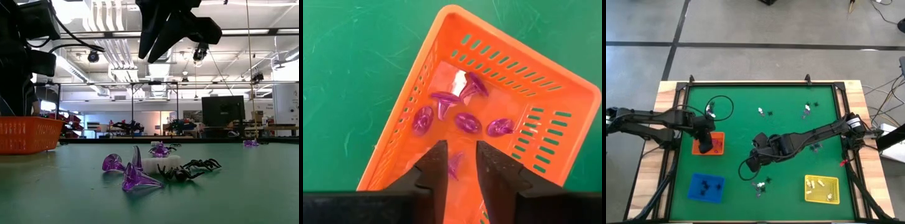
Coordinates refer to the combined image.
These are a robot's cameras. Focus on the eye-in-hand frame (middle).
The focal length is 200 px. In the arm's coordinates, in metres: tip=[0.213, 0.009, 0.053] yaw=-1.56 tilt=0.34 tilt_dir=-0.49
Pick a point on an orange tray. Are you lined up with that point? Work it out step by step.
Orange tray: at (567, 99)
Going straight down, the gripper lands at: (445, 133)
Gap right in the image ≈ 0.078 m
Gap up in the image ≈ 0.028 m
Image right, in the arm's axes = (cos(yaw), sin(yaw)) = (cos(-1.56), sin(-1.56)) = (0.011, -1.000)
Image up, in the arm's axes = (-sin(yaw), cos(yaw)) = (1.000, 0.011)
Move = gap right × image right + gap up × image up = 0.078 × (0.011, -1.000) + 0.028 × (1.000, 0.011) = (0.029, -0.078) m
Goal = tip + move = (0.213, 0.009) + (0.029, -0.078) = (0.242, -0.069) m
Length of the move = √(0.029² + (-0.078)²) = 0.083 m
Lined up (within 0.02 m)? 0.083 ≥ 0.02, so no
